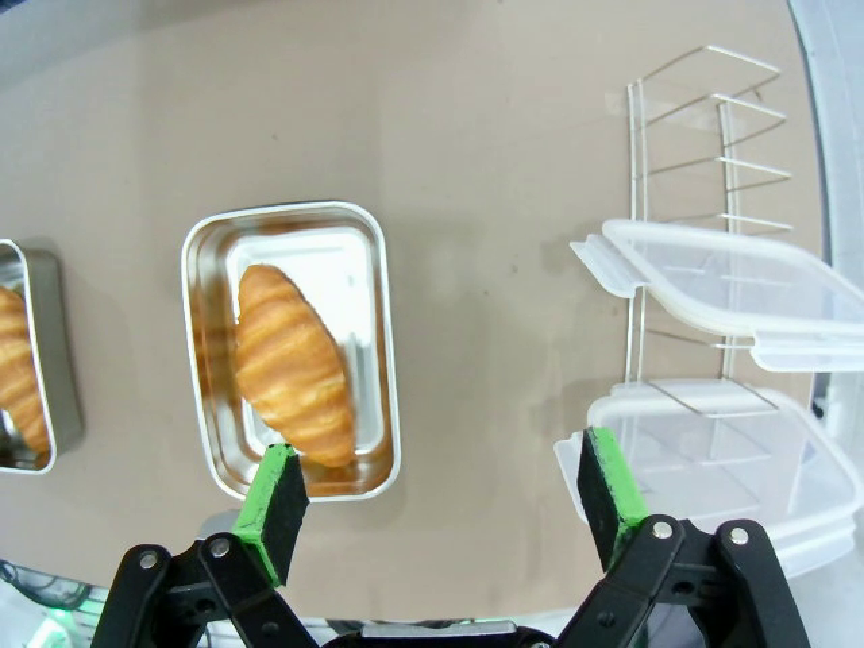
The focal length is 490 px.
Query: Wider than 3.4 centimetres? I mean the bread seen at [292, 378]. (Y/N)
Result: Y
Query: Between the container seen at [326, 243] and the bread seen at [292, 378], how far is it in cm? Tell me briefly.
Result: roughly 9.6 centimetres
Query: Please estimate the real-world length of the bread seen at [292, 378], taking its longest visible dimension. Answer in cm. Answer in a sentence.
Result: That's around 13.5 centimetres.
